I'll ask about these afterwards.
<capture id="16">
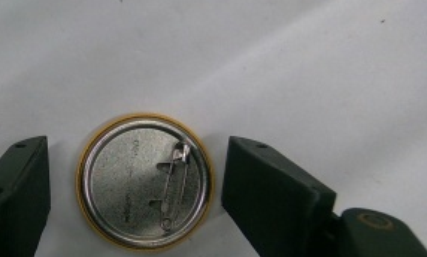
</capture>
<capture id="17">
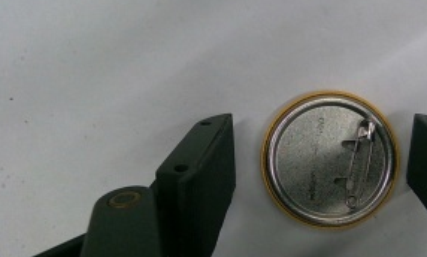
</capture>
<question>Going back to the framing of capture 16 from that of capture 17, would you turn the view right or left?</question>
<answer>Right</answer>
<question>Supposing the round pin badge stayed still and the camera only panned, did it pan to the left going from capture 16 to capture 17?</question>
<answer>Yes</answer>
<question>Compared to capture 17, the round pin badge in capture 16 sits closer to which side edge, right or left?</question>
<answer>Left</answer>
